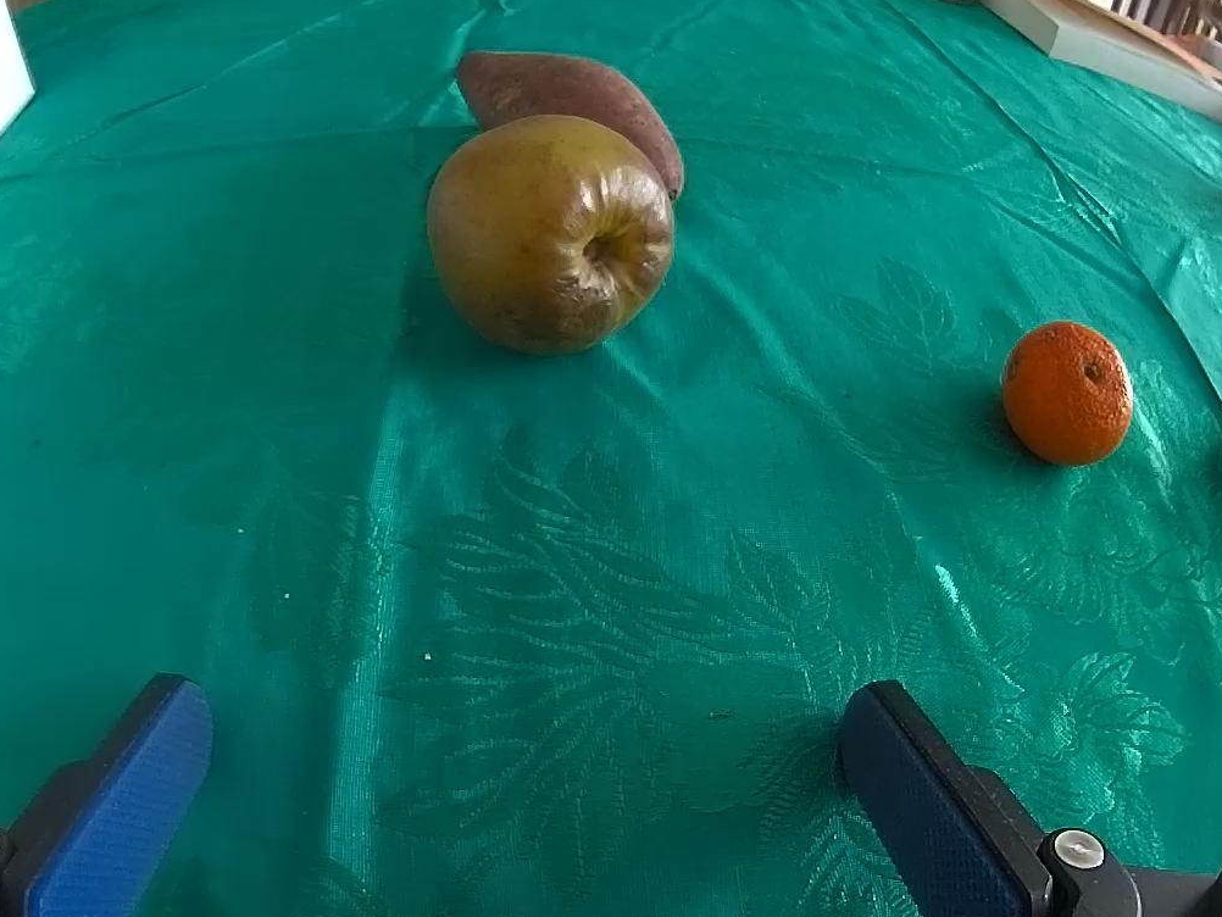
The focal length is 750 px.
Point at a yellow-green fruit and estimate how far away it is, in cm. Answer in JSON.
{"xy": [549, 223], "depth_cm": 12.4}
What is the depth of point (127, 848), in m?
0.08
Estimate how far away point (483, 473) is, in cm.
13.7
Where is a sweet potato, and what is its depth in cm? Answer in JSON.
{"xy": [509, 85], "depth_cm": 17.3}
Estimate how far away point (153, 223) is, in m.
0.19
